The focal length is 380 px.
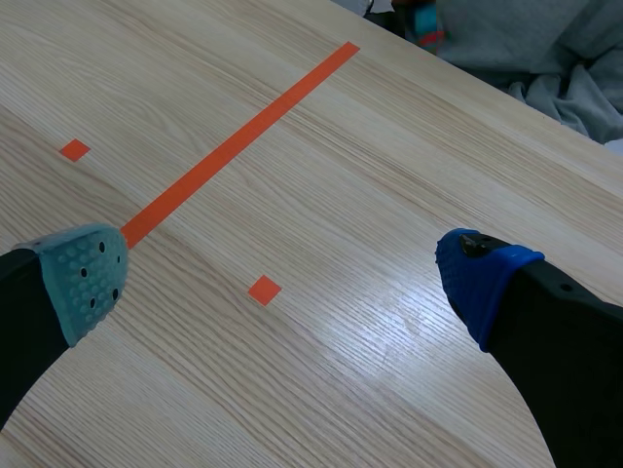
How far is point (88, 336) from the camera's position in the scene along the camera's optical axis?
10.62 inches

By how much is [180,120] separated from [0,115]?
161 mm

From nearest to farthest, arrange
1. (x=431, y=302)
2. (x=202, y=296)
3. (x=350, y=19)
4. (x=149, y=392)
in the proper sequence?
1. (x=149, y=392)
2. (x=202, y=296)
3. (x=431, y=302)
4. (x=350, y=19)

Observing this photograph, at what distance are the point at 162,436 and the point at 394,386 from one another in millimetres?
167

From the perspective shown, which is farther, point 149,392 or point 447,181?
point 447,181

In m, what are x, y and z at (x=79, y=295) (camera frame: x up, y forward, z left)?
(-0.016, 0.092, 0.058)

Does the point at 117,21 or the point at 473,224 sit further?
the point at 117,21

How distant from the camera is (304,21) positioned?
49.6 cm

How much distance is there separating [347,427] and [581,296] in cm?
23.7

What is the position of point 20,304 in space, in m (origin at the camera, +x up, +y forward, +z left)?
(-0.015, 0.076, 0.060)

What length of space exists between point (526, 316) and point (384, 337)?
236 millimetres

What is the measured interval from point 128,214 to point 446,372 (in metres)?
0.293

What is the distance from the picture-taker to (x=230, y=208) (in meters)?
0.342

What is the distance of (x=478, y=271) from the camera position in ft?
0.309

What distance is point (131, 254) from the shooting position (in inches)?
11.97

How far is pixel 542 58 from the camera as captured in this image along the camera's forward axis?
1.908 feet

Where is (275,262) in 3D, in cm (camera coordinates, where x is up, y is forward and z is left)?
(-2.6, 32.3, 3.5)

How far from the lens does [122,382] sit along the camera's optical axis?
259mm

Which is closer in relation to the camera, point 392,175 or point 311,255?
point 311,255

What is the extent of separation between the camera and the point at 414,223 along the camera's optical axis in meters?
0.366

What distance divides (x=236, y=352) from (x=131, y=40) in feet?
1.226

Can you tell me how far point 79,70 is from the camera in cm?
39.4

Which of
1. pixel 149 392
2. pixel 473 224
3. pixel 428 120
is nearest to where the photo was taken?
pixel 149 392
